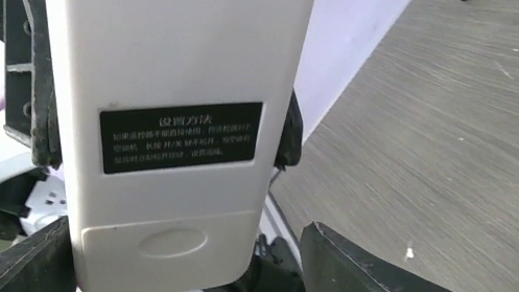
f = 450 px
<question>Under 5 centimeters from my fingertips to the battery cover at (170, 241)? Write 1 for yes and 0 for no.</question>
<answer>1</answer>
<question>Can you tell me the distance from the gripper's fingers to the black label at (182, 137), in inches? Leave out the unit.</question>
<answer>2.2</answer>
